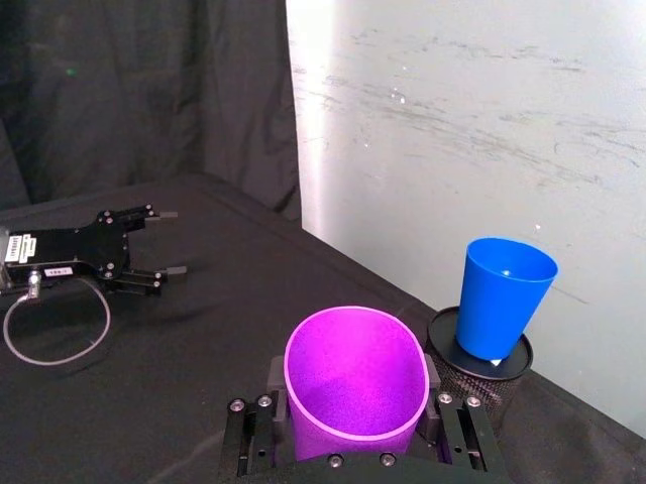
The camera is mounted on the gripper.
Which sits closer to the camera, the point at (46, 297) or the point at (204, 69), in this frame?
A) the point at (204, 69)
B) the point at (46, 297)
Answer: B)
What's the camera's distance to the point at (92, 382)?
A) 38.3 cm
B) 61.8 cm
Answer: A)
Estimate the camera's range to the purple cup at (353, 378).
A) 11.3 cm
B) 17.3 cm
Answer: B)
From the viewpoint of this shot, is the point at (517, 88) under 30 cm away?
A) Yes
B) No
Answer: B)
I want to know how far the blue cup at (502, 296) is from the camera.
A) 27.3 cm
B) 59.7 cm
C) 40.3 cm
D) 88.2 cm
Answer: A)
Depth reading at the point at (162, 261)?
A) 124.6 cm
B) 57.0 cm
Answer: B)
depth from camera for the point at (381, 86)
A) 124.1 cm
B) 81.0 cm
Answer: B)
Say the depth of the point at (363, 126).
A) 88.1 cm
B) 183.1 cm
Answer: A)
